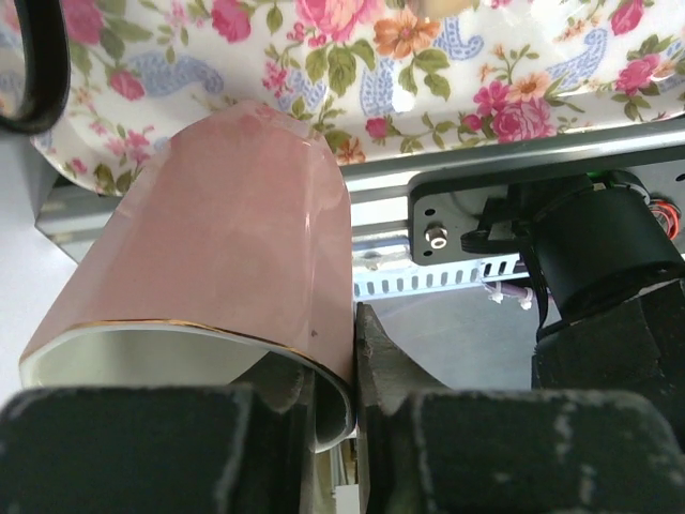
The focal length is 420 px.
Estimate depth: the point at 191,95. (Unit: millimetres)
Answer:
Maybe 176 millimetres.
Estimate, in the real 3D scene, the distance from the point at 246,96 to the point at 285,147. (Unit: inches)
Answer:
2.3 inches
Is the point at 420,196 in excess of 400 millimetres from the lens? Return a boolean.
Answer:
false
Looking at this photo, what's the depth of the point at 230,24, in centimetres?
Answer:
Around 15.3 centimetres.
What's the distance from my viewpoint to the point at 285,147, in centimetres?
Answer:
Somewhere near 13.4 centimetres.
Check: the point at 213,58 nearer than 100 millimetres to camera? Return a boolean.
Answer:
false
